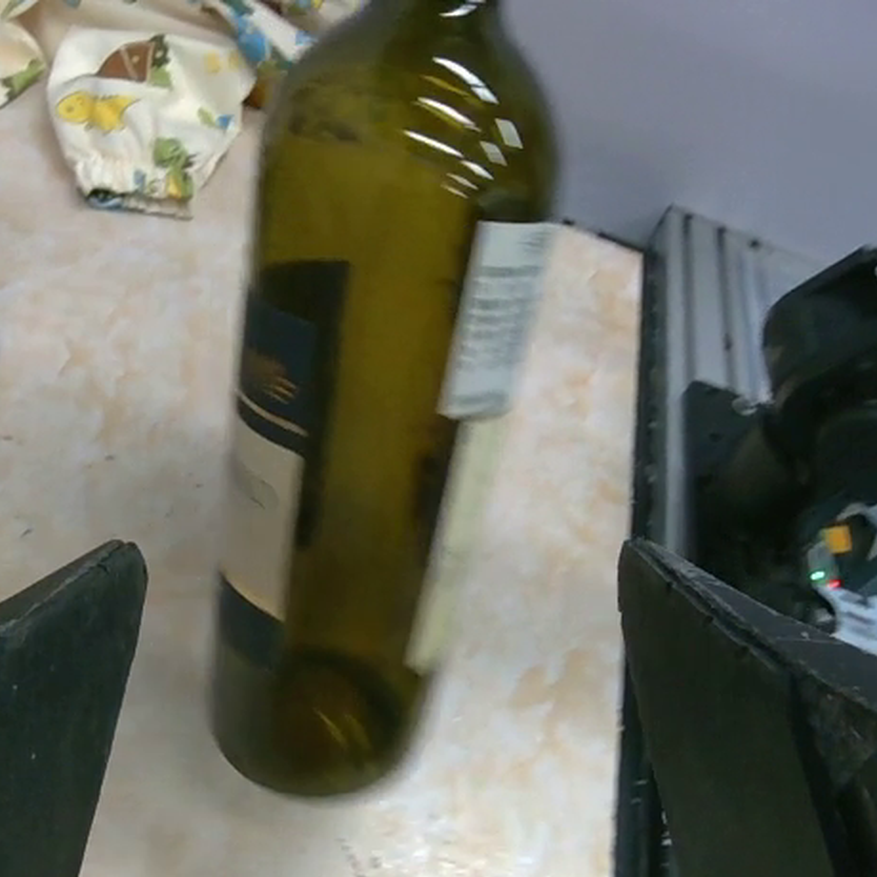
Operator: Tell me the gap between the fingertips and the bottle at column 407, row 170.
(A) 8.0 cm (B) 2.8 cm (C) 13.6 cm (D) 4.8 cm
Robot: (A) 8.0 cm
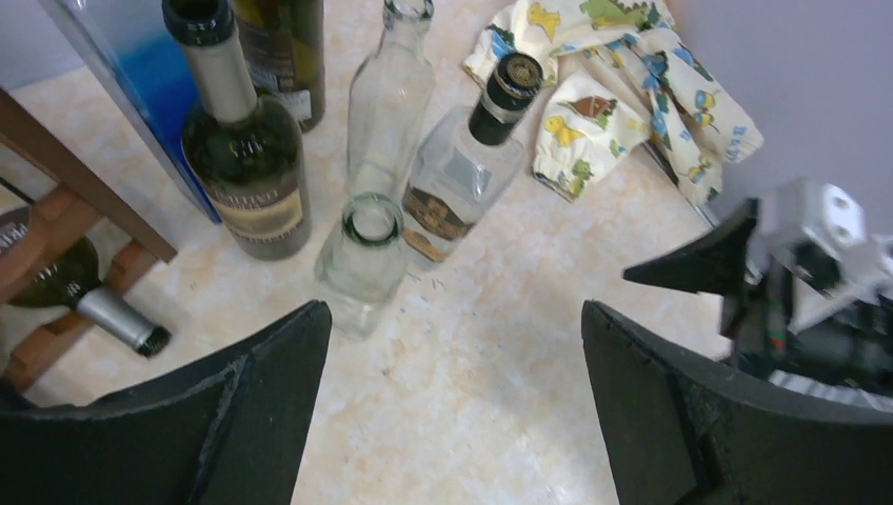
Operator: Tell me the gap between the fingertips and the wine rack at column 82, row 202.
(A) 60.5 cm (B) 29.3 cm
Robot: (B) 29.3 cm
